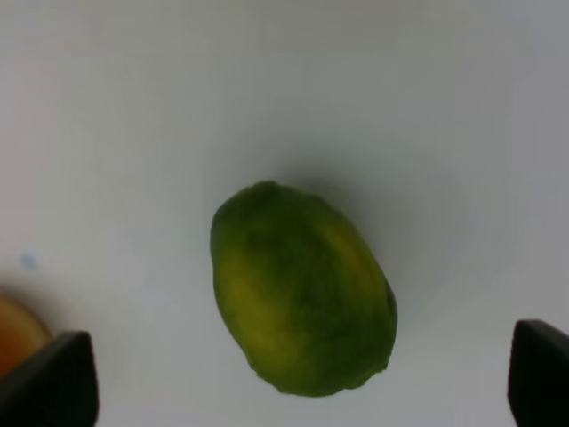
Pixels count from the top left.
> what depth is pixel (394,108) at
23.1 cm, roughly.
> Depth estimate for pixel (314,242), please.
Roughly 19.3 cm.
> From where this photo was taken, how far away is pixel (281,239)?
Maybe 19.3 cm.
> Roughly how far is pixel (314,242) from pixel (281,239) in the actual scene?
My estimate is 1.2 cm.
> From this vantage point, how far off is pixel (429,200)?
The depth is 23.7 cm.
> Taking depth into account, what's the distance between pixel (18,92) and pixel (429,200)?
It's about 18.4 cm.
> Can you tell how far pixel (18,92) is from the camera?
Maybe 23.2 cm.
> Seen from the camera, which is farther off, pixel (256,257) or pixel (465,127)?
I think pixel (465,127).
